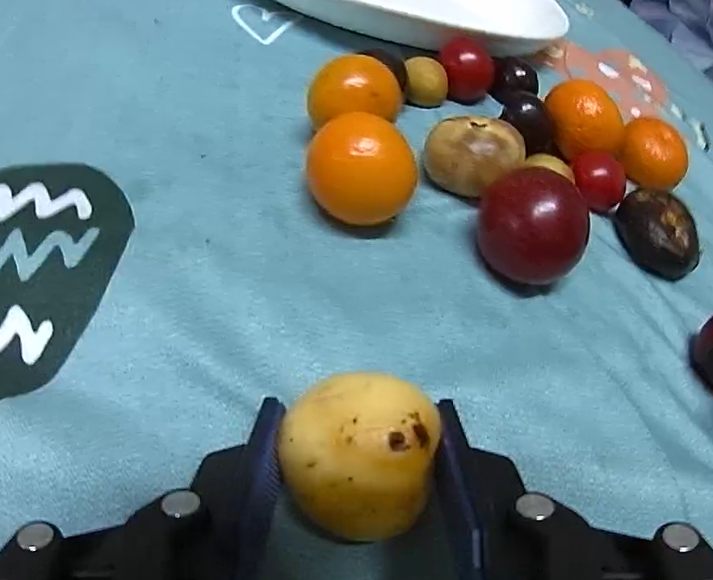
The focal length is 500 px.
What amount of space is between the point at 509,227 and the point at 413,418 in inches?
3.34

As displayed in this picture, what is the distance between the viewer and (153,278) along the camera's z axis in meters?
0.14

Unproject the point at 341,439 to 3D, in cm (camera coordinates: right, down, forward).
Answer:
(-0.3, 3.0, 9.5)

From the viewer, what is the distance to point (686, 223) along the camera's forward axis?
7.59 inches

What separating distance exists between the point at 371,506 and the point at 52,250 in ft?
0.41

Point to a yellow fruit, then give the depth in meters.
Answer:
[361, 456], 0.094 meters

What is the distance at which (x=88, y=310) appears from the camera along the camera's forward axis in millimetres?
130

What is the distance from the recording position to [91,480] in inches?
4.04

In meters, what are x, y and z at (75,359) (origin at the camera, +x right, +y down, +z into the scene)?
(-0.078, 0.019, 0.121)

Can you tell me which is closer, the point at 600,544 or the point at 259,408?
the point at 600,544

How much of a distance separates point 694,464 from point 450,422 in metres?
0.10

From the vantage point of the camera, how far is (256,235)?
0.531 feet

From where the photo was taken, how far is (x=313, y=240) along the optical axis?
16.6 cm

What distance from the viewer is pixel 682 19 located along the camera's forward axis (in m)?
0.89

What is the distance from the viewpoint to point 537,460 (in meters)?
0.13

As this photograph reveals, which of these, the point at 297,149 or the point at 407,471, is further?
the point at 297,149

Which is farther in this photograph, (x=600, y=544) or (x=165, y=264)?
(x=165, y=264)

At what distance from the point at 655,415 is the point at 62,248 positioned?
8.14 inches
